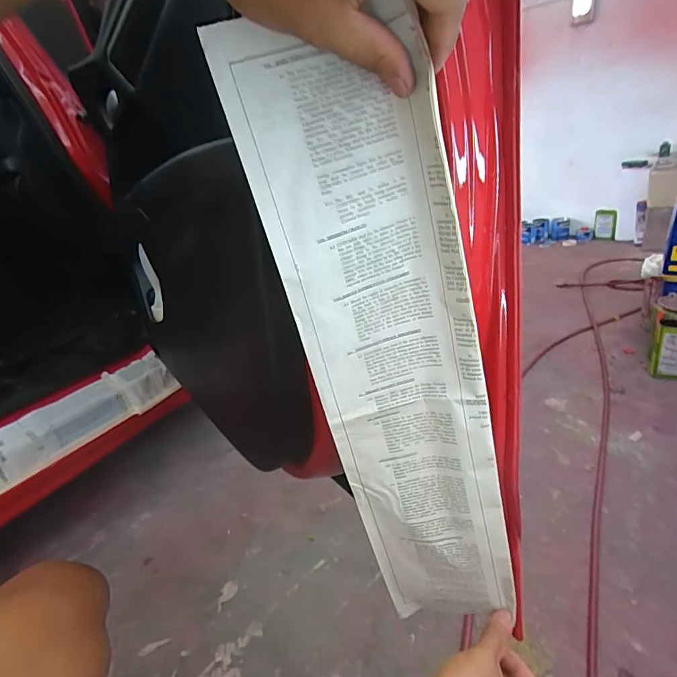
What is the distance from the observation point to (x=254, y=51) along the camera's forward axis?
233 mm

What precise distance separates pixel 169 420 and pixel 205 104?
1.154m

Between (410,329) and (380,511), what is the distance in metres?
0.178

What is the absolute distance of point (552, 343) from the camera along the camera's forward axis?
1.643 m

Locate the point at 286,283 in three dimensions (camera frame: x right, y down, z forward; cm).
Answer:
(-3.3, -3.5, 28.1)

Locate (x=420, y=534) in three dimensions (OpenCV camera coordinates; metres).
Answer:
(0.075, 0.177, 0.401)

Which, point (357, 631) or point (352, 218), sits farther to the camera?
point (357, 631)

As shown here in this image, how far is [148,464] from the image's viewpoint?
131.7 centimetres

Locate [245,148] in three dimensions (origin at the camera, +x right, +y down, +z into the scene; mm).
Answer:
(-53, -109, 250)

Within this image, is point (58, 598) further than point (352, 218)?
Yes

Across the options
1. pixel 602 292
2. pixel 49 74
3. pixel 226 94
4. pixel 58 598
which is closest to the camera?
pixel 226 94

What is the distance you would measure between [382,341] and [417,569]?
0.819ft

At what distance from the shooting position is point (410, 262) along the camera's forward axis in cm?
30.3

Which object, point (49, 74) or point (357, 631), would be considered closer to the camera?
point (357, 631)

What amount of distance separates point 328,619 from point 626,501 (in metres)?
0.674

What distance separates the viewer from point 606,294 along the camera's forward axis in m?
2.045

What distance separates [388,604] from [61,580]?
1.755 feet

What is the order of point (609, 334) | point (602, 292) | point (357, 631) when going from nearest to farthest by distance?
point (357, 631), point (609, 334), point (602, 292)

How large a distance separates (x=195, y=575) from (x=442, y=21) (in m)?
1.024

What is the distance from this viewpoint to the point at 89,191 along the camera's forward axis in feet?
3.585

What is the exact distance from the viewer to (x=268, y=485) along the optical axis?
1.101 metres

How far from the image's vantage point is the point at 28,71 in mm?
1017

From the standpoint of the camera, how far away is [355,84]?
0.254 meters
